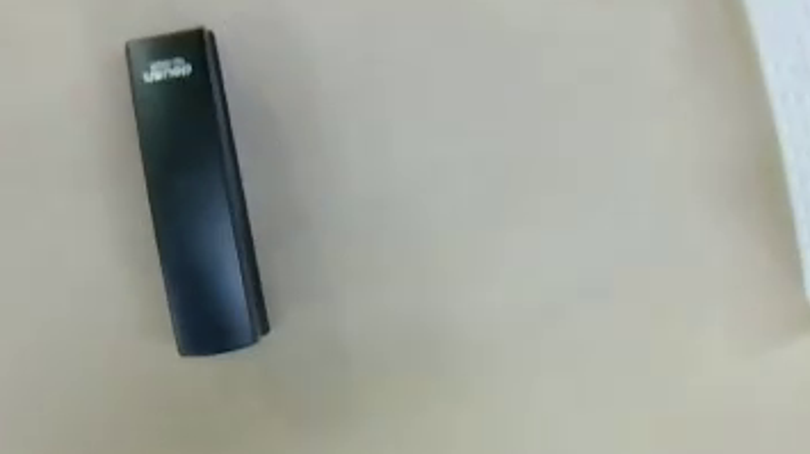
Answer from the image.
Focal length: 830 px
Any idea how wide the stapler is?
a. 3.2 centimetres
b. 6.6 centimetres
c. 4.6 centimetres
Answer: a
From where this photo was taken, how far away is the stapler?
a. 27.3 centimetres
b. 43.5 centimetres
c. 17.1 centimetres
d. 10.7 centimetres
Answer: a
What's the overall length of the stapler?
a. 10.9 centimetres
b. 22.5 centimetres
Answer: a
